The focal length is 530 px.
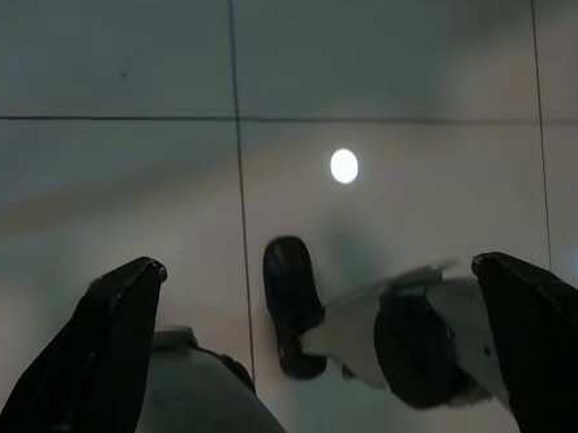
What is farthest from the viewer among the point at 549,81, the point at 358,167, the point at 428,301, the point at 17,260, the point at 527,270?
the point at 549,81

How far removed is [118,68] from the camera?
0.620m

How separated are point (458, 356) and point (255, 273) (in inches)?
13.91

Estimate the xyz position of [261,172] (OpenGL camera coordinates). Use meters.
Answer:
(-0.036, 0.057, -0.690)

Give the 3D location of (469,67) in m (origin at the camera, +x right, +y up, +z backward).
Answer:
(0.301, 0.251, -0.897)

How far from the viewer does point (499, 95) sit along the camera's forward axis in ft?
3.011

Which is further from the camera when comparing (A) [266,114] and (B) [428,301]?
(A) [266,114]

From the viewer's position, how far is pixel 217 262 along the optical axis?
25.85 inches

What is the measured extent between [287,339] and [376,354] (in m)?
0.240

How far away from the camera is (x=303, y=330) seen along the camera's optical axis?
2.169 feet

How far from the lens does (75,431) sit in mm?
69

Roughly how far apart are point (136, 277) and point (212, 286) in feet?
1.844

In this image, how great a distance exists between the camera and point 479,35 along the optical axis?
0.914 m

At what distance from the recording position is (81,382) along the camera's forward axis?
0.073 m

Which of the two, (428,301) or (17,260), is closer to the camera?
(428,301)

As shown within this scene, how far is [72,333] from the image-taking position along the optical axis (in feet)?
0.268

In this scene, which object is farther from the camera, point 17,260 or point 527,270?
point 17,260

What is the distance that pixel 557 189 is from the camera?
956 mm

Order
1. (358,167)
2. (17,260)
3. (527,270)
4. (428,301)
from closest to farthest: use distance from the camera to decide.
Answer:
(527,270) → (428,301) → (17,260) → (358,167)

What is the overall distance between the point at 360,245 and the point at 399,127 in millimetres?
204

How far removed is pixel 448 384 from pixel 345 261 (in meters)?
0.371

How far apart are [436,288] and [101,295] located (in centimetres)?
34.2

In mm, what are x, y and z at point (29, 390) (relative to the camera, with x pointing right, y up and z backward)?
(-36, -24, -72)
